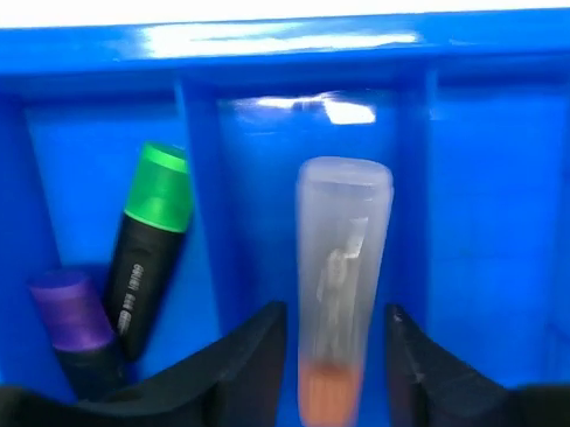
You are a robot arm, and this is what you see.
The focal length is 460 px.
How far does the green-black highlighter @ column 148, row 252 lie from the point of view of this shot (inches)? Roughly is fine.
8 inches.

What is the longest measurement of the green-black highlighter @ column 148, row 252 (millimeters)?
95 millimeters.

